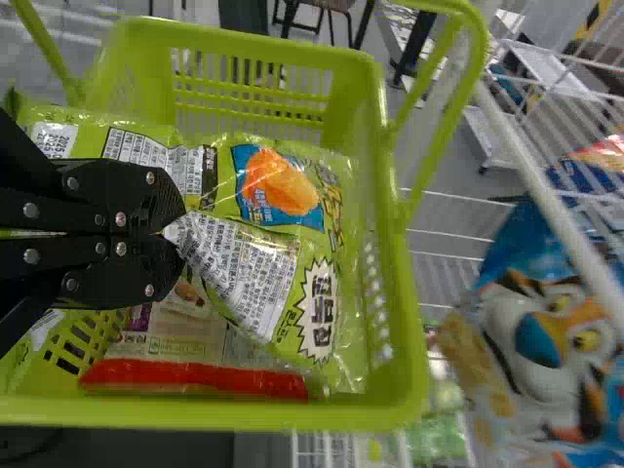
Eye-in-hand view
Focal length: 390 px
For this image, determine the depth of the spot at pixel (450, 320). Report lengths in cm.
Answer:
46 centimetres
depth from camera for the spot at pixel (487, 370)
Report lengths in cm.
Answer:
41 centimetres
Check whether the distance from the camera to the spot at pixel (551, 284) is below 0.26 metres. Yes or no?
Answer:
No
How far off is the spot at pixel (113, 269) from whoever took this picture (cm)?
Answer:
12 centimetres
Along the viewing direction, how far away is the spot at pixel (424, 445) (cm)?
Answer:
60 centimetres
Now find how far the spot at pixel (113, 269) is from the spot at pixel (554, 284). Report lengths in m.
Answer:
0.39 metres
